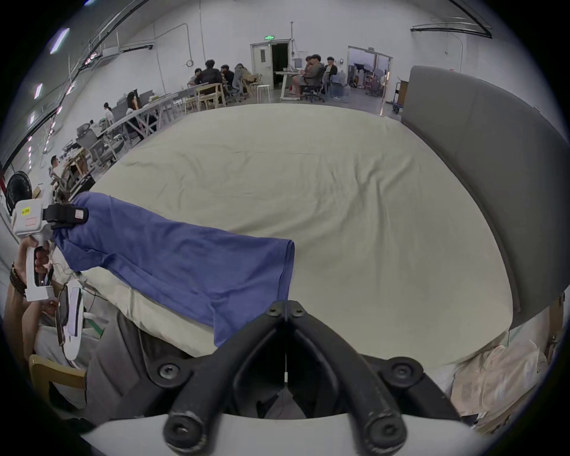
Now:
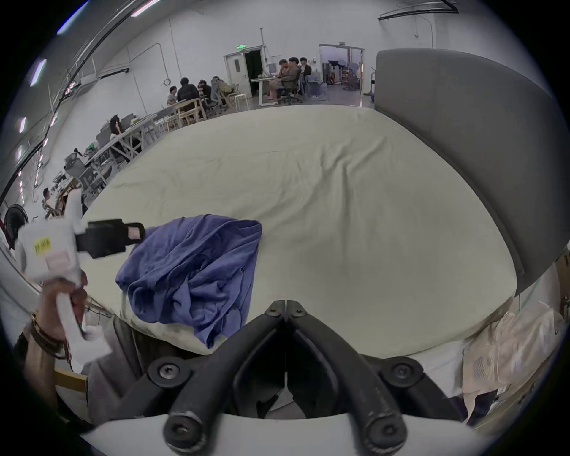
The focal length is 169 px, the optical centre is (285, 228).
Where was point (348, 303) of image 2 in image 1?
[377, 326]
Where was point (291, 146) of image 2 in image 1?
[323, 151]
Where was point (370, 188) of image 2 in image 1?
[401, 211]
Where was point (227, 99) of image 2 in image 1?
[248, 88]
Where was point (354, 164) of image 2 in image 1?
[387, 182]
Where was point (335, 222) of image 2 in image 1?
[370, 243]
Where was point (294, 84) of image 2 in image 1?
[316, 82]
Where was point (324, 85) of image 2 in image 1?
[347, 88]
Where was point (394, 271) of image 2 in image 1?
[417, 298]
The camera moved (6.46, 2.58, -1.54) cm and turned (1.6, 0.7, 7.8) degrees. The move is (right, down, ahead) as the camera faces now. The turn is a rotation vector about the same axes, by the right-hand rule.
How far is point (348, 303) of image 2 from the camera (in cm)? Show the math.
Same point in image 1: (377, 326)
Lens distortion: too large to triangulate
Depth by eye: about 21.4 cm
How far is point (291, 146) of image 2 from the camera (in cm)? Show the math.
Same point in image 1: (323, 151)
Lens distortion: too large to triangulate
Depth by eye: about 54.1 cm
